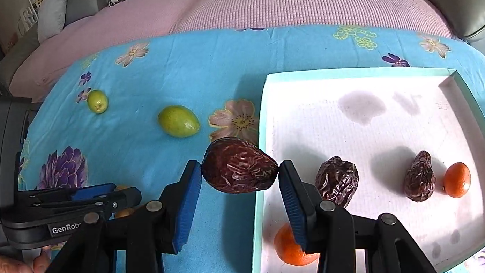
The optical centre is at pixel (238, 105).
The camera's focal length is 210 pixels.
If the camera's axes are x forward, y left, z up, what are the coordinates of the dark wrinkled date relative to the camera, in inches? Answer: (4.5, 0.0, -1.2)
